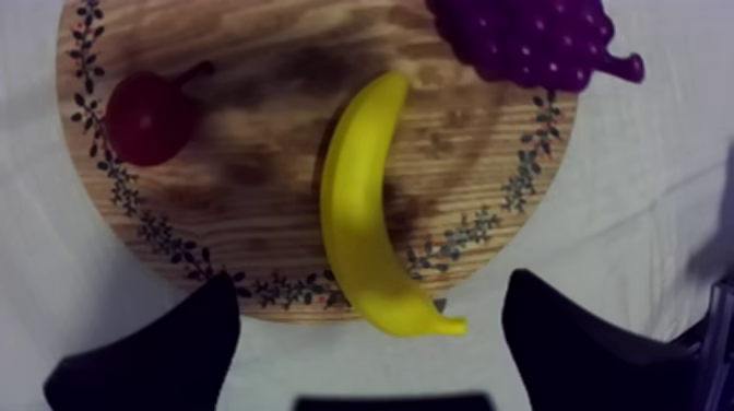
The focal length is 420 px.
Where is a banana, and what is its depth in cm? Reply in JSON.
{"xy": [367, 208], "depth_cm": 21.9}
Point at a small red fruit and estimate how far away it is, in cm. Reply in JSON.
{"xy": [148, 115], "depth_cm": 18.4}
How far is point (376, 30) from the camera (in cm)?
23.8
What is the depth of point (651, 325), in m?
0.316
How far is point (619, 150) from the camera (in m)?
0.271
